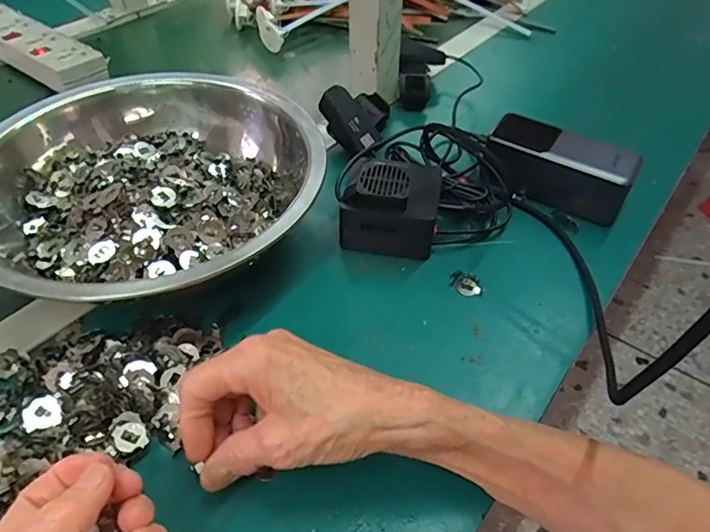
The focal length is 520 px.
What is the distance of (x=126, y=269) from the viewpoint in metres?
0.346

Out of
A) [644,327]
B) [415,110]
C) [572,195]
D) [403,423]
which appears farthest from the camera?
[644,327]

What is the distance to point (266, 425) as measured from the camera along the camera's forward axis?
0.861 feet

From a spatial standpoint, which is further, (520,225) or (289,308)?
(520,225)

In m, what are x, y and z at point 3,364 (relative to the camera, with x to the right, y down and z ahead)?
(-0.231, 0.065, 0.347)

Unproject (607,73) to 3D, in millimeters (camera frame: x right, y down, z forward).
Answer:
(409, -311, 824)

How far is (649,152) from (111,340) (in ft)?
3.628

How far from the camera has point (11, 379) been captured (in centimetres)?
34.2

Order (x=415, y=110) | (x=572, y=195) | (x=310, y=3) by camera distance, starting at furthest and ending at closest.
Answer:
1. (x=310, y=3)
2. (x=415, y=110)
3. (x=572, y=195)

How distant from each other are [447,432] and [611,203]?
0.288m

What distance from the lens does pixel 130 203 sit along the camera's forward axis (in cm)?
36.6

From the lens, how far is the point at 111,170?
0.416 meters

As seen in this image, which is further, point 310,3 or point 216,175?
point 310,3

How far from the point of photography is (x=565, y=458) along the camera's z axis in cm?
27.0

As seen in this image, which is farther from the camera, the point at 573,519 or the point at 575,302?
the point at 575,302

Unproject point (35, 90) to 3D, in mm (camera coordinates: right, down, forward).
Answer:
(-379, -209, 625)

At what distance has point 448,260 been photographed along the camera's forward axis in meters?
0.424

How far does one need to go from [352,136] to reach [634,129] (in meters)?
0.741

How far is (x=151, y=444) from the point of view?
31.0 centimetres

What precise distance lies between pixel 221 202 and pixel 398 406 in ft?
0.723

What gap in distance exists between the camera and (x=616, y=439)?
1121 mm

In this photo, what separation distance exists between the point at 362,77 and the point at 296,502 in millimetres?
435

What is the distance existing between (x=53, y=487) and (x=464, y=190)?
14.19 inches
